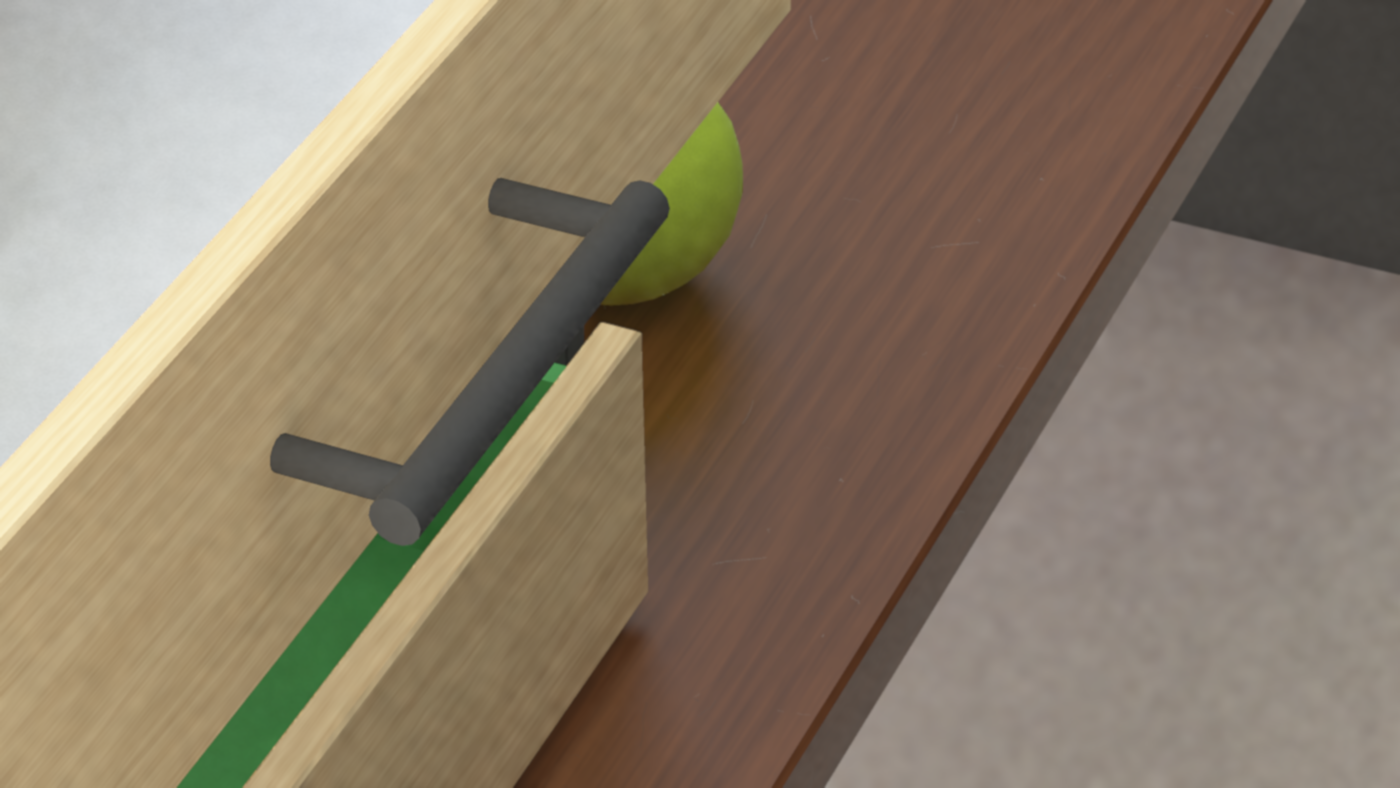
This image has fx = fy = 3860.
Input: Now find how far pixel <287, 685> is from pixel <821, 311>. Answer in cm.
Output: 23.7 centimeters
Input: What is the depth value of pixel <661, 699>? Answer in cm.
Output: 106.7 centimeters
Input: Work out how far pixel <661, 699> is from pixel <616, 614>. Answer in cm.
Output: 2.7 centimeters
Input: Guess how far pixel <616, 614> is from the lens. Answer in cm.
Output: 107.2 centimeters
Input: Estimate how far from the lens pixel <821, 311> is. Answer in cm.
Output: 120.9 centimeters
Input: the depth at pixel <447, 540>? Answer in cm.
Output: 96.7 centimeters
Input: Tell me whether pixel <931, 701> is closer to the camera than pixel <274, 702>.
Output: no
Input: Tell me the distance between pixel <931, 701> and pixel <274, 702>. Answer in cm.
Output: 116.9 centimeters
